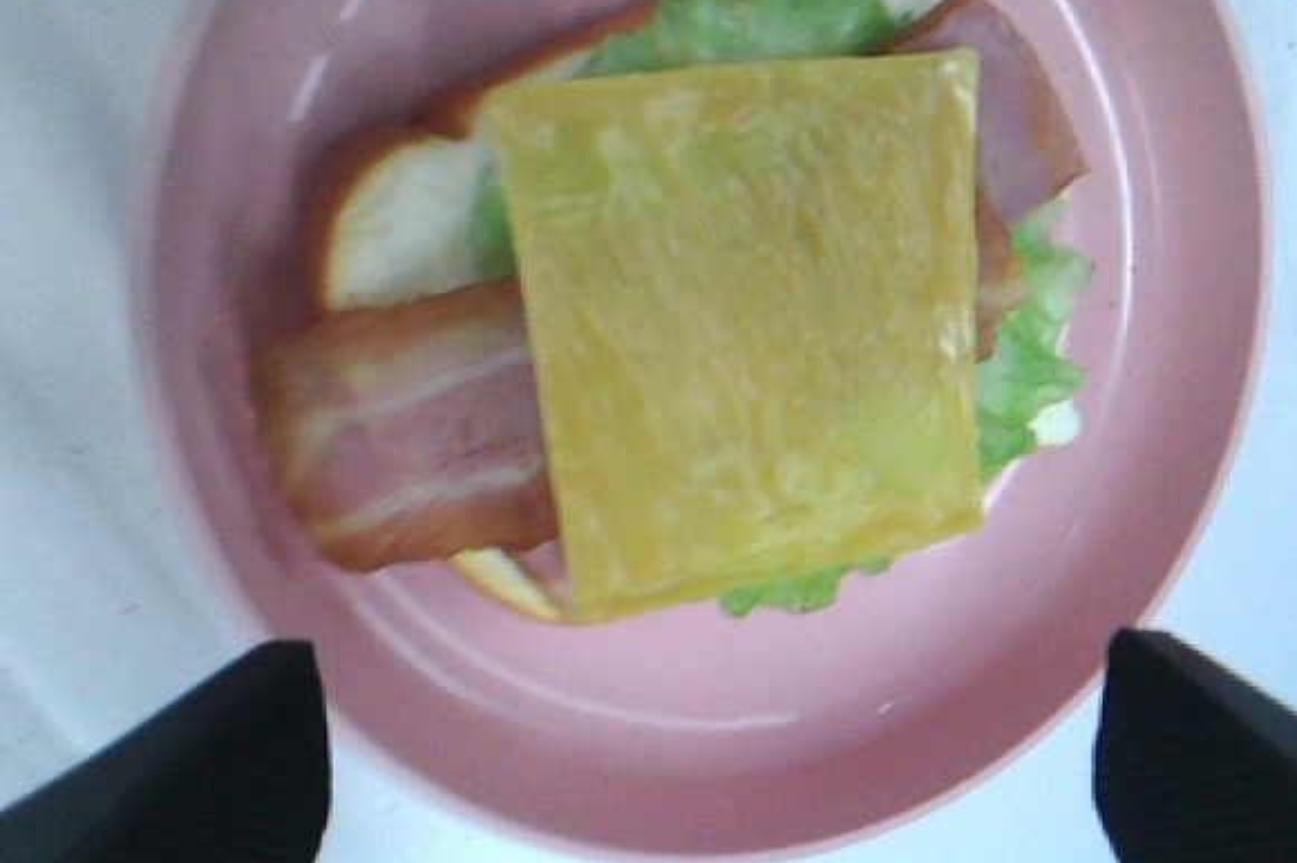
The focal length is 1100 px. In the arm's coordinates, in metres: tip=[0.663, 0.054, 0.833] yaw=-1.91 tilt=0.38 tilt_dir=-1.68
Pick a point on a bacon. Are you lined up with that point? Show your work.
Bacon: at (399, 416)
Spot straight below the gripper: (572, 529)
Gap right in the image ~ -0.023 m
Gap up in the image ~ 0.015 m
Image right, in the arm's axes = (cos(yaw), sin(yaw)) = (cos(-1.91), sin(-1.91)) = (-0.333, -0.943)
Image up, in the arm's axes = (-sin(yaw), cos(yaw)) = (0.943, -0.333)
Move = gap right * image right + gap up * image up = -0.023 * (-0.333, -0.943) + 0.015 * (0.943, -0.333) = (0.022, 0.017) m
Goal = tip + move = (0.663, 0.054) + (0.022, 0.017) = (0.685, 0.071) m
Distance to move = sqrt(0.022**2 + 0.017**2) = 0.028 m
Lined up (within 0.02 m)? 0.028 >= 0.02, so no
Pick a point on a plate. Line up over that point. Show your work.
Plate: at (694, 734)
Spot straight below the gripper: (572, 529)
Gap right in the image ~ 0.033 m
Gap up in the image ~ -0.060 m
Image right, in the arm's axes = (cos(yaw), sin(yaw)) = (cos(-1.91), sin(-1.91)) = (-0.333, -0.943)
Image up, in the arm's axes = (-sin(yaw), cos(yaw)) = (0.943, -0.333)
Move = gap right * image right + gap up * image up = 0.033 * (-0.333, -0.943) + (-0.060) * (0.943, -0.333) = (-0.068, -0.011) m
Goal = tip + move = (0.663, 0.054) + (-0.068, -0.011) = (0.595, 0.043) m
Distance to move = sqrt((-0.068)**2 + (-0.011)**2) = 0.069 m
Lined up before the move (within 0.02 m)? 0.069 >= 0.02, so no
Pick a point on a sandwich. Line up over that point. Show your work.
Sandwich: at (694, 302)
Spot straight below the gripper: (572, 529)
Gap right in the image ~ 0.019 m
Gap up in the image ~ 0.035 m
Image right, in the arm's axes = (cos(yaw), sin(yaw)) = (cos(-1.91), sin(-1.91)) = (-0.333, -0.943)
Image up, in the arm's axes = (-sin(yaw), cos(yaw)) = (0.943, -0.333)
Move = gap right * image right + gap up * image up = 0.019 * (-0.333, -0.943) + 0.035 * (0.943, -0.333) = (0.027, -0.030) m
Goal = tip + move = (0.663, 0.054) + (0.027, -0.030) = (0.690, 0.024) m
Distance to move = sqrt(0.027**2 + (-0.030)**2) = 0.040 m
Lined up before the move (within 0.02 m)? 0.040 >= 0.02, so no
